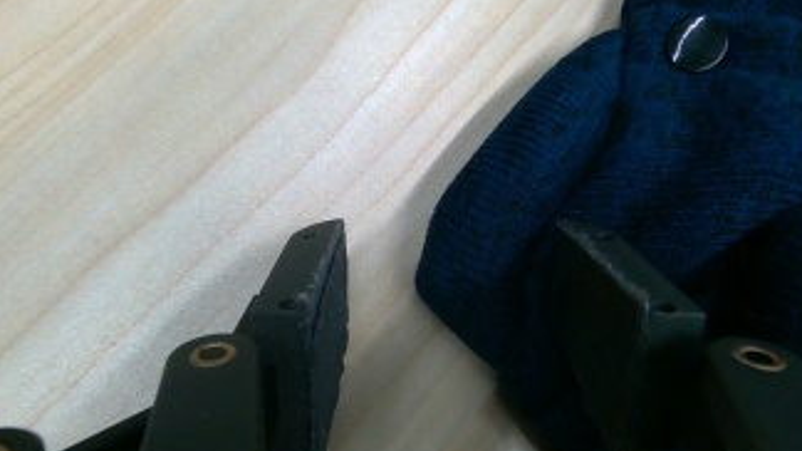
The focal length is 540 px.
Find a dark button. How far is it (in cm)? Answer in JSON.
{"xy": [696, 38], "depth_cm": 10.1}
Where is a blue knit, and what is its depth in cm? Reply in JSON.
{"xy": [748, 164], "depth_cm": 10.1}
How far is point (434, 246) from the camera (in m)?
0.108
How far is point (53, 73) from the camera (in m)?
0.120
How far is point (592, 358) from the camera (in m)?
0.080
